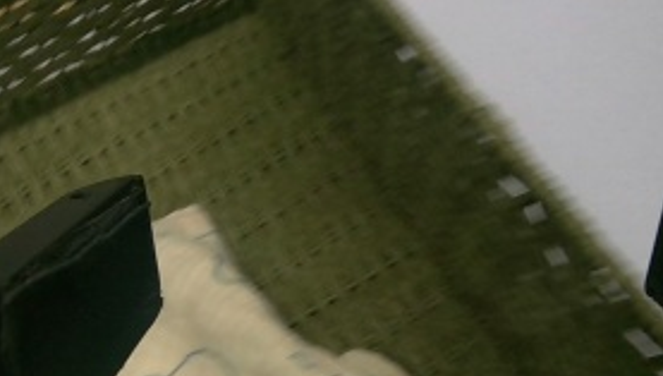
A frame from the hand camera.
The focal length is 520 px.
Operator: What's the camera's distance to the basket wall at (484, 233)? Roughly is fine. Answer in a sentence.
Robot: The depth of the basket wall at (484, 233) is 7in.
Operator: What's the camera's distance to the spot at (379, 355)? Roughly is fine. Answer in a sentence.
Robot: The depth of the spot at (379, 355) is 9in.
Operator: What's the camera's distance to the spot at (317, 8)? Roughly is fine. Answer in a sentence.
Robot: The depth of the spot at (317, 8) is 8in.
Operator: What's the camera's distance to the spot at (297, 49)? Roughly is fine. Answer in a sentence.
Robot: The depth of the spot at (297, 49) is 11in.
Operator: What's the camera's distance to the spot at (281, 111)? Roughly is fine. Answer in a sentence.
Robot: The depth of the spot at (281, 111) is 11in.
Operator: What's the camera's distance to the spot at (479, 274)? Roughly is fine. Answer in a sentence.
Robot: The depth of the spot at (479, 274) is 8in.
